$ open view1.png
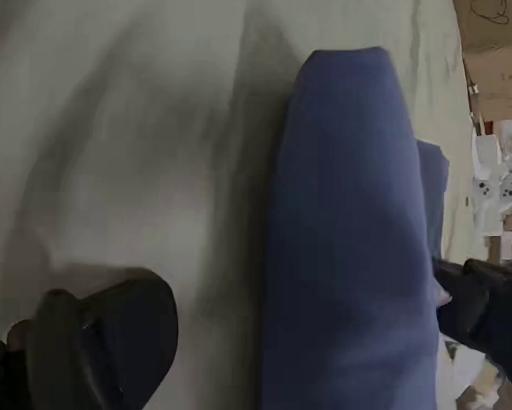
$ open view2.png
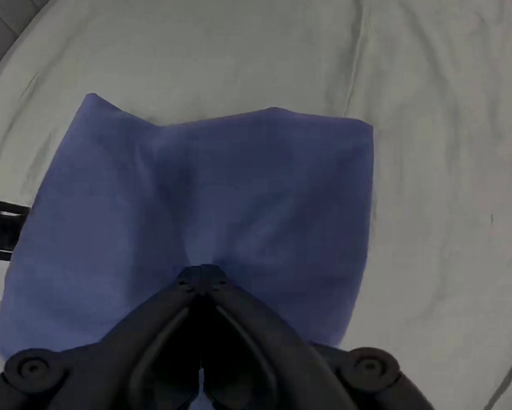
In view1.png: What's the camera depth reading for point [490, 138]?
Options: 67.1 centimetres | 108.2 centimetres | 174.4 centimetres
67.1 centimetres
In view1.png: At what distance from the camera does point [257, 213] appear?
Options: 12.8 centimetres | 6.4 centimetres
12.8 centimetres
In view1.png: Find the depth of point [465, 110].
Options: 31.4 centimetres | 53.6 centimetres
53.6 centimetres
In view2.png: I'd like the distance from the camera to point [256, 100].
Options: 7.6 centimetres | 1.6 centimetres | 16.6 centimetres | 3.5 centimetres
16.6 centimetres
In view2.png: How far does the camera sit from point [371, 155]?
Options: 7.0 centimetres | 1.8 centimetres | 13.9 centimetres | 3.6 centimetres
13.9 centimetres
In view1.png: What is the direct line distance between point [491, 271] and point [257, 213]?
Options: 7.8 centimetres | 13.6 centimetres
13.6 centimetres
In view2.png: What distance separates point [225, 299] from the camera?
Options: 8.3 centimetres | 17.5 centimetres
8.3 centimetres
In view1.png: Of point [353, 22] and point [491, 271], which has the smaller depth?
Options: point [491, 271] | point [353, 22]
point [491, 271]
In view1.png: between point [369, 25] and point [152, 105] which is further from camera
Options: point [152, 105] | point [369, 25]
point [369, 25]
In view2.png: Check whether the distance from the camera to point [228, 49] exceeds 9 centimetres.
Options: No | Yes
Yes
